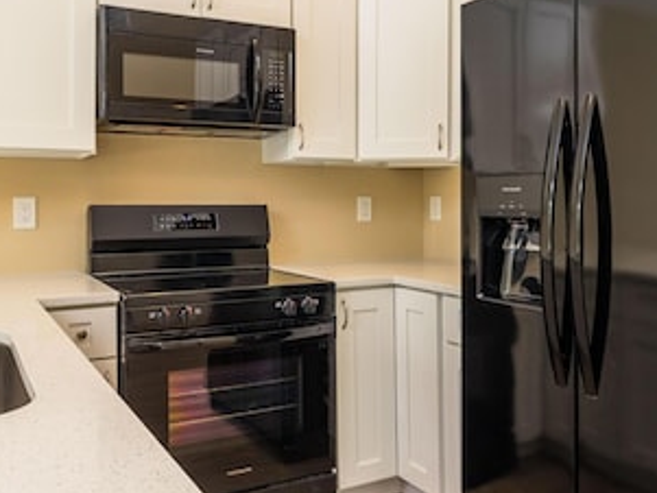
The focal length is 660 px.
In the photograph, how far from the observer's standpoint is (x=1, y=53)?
2119mm

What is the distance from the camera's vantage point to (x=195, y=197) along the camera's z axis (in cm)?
278

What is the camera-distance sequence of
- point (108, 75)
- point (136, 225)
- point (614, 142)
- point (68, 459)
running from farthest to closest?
point (136, 225), point (108, 75), point (614, 142), point (68, 459)

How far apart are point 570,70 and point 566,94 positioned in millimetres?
57

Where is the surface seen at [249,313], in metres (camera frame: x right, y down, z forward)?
(-0.27, 0.22, 2.28)

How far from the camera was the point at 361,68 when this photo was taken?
276 centimetres

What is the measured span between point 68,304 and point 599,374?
58.2 inches

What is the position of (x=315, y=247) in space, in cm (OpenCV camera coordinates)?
(-7, 0, 309)

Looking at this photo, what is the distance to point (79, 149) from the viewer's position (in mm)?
2271

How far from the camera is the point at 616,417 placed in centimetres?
154

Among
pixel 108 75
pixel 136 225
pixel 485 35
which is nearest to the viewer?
pixel 485 35

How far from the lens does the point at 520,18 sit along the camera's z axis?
1.69 metres

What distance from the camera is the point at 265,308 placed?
232cm

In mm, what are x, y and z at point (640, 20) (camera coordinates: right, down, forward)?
(665, -486, 1402)

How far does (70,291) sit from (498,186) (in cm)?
135

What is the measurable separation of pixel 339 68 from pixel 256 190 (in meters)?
0.65

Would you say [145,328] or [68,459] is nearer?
[68,459]

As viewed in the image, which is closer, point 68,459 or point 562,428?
point 68,459

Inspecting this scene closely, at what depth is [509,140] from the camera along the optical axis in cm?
175

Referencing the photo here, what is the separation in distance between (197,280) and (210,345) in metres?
0.36

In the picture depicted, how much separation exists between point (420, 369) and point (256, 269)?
0.80 m

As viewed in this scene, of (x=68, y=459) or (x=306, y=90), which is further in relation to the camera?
(x=306, y=90)

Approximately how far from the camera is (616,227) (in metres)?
1.48
